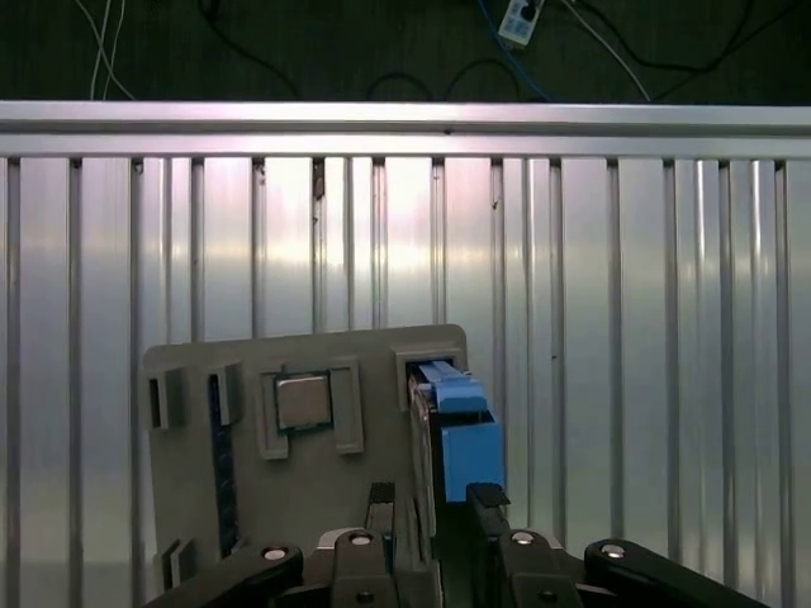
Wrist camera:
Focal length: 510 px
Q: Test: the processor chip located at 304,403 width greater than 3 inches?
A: No
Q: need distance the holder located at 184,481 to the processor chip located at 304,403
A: 4 inches
